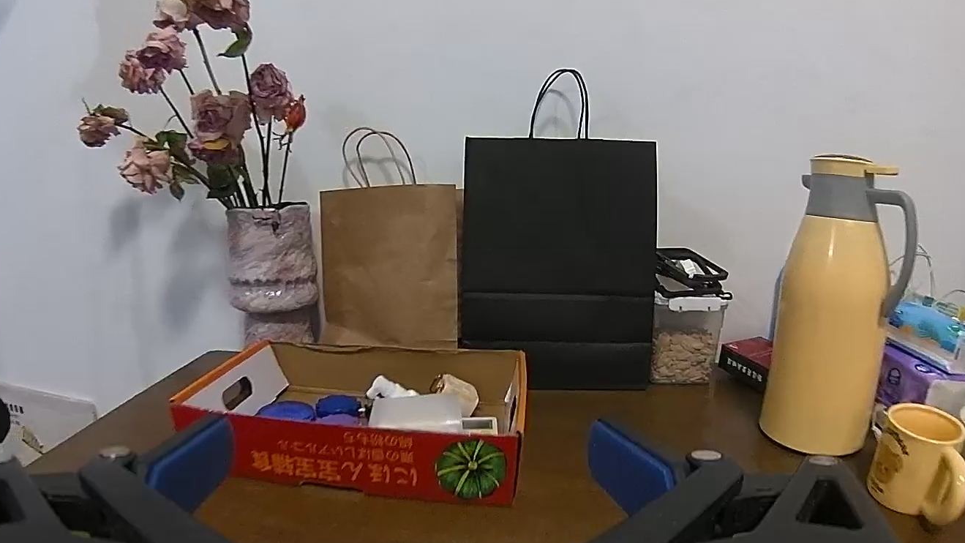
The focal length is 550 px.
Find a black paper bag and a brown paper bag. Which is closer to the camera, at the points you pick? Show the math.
Black paper bag: at (559, 216), depth ≈ 66.9 cm
Brown paper bag: at (388, 240), depth ≈ 76.3 cm
Comparison: 66.9 < 76.3
Closer: black paper bag
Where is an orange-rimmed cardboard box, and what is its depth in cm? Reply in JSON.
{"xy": [412, 465], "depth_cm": 44.1}
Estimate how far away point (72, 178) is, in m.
0.917
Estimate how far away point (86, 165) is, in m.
0.906
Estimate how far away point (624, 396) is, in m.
0.662
